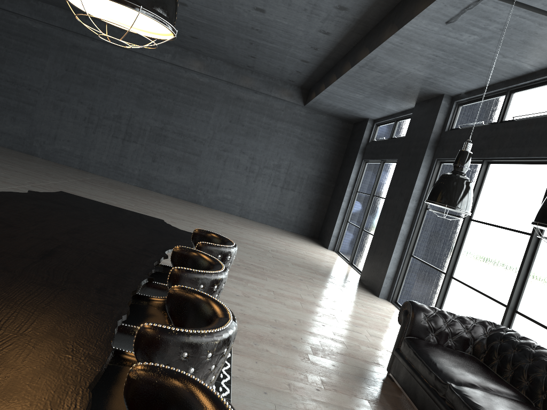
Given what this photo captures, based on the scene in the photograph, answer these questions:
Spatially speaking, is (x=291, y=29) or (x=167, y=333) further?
(x=291, y=29)

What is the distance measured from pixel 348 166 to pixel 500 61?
7.85 m

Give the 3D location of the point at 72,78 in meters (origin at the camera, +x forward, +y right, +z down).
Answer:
(13.94, -5.90, -3.58)

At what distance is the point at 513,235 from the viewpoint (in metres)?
5.71

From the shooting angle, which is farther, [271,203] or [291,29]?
[271,203]

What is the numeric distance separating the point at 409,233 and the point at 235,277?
346cm

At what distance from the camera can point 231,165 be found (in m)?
14.5

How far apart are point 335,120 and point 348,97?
11.6ft

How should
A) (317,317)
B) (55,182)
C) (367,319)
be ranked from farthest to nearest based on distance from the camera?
(55,182), (367,319), (317,317)

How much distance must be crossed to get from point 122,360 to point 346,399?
265cm

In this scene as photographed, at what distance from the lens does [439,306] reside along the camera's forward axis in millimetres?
6870

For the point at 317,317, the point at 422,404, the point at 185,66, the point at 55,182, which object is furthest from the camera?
the point at 185,66

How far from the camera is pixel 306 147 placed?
48.1 ft

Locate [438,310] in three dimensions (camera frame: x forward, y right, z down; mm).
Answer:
(4709, 1638, 1096)

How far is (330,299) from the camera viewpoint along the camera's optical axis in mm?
7251

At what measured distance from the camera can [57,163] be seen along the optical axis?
14023 millimetres

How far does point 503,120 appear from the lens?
669 centimetres

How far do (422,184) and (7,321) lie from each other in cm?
785

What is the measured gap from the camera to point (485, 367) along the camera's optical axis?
4.33 metres

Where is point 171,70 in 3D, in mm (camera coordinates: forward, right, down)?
(14146, -3055, -3885)

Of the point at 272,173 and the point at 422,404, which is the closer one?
the point at 422,404

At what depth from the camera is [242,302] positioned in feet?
18.6

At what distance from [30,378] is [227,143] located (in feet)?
44.2
